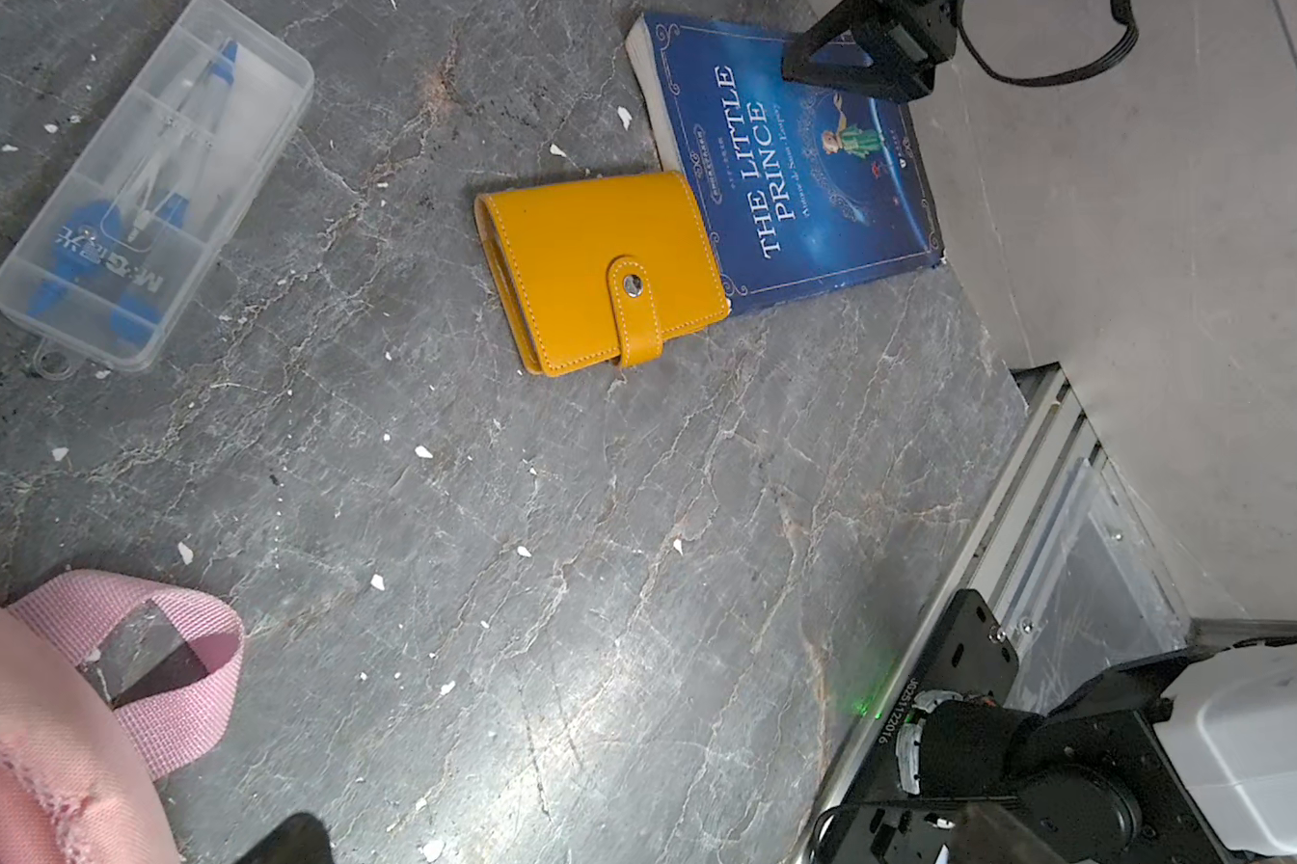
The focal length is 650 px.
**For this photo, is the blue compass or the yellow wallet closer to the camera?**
The blue compass is closer to the camera.

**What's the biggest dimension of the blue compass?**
Looks like 12.6 cm.

